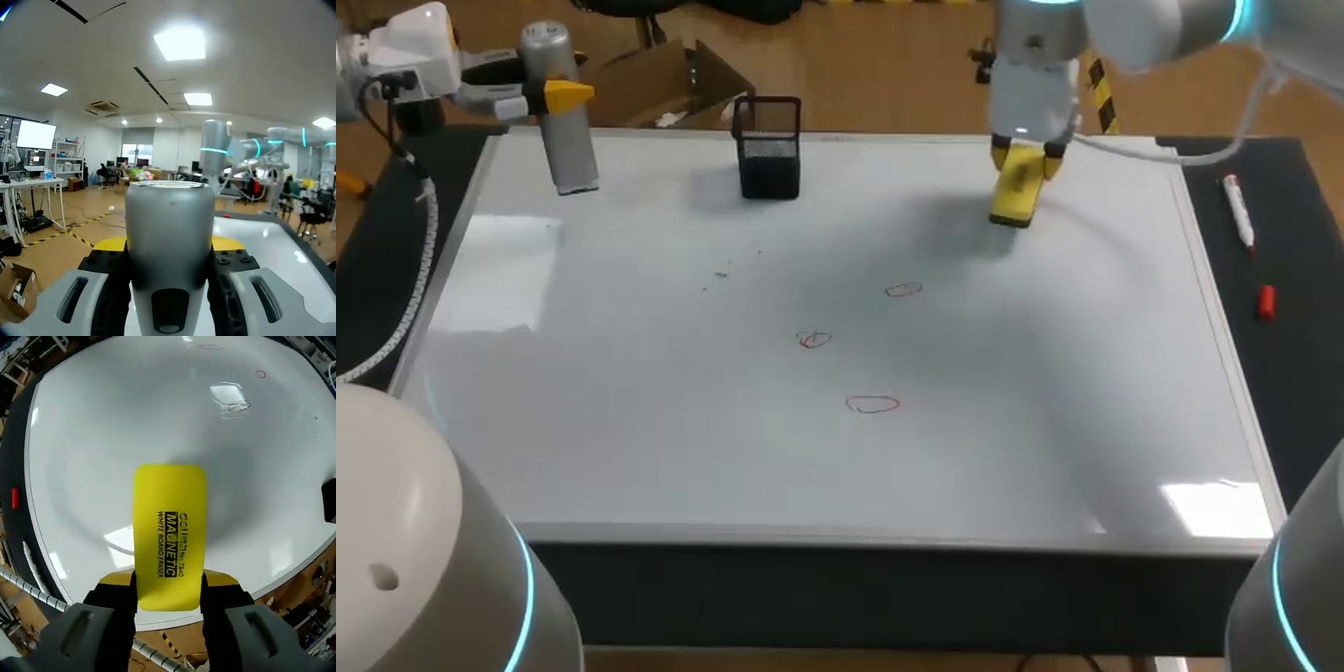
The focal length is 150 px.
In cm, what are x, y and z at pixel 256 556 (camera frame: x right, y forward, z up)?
(11.4, 15.7, -6.6)

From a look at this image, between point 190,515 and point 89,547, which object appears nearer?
point 190,515

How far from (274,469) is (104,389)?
26.3 centimetres

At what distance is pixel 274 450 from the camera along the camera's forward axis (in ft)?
0.493

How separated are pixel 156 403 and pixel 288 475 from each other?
0.199 meters

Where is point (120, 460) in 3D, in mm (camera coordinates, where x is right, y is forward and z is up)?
(-55, 158, 49)

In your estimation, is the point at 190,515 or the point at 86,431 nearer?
the point at 190,515

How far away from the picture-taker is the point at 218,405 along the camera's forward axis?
0.151 m

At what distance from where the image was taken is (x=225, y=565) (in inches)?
6.23

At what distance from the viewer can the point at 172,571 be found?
0.278ft

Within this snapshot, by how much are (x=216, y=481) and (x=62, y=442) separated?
0.705ft

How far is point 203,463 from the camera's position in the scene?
15.5 cm

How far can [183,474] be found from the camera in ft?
0.296

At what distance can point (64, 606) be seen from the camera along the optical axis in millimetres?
168

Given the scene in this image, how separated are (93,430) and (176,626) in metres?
0.298

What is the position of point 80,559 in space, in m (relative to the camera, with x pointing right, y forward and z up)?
(-0.117, 0.163, -0.074)

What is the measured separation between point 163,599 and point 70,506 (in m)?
0.157

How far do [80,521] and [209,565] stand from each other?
0.168m

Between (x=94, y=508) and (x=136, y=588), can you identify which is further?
(x=94, y=508)

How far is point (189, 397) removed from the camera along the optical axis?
152 millimetres

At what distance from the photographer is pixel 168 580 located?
85 mm
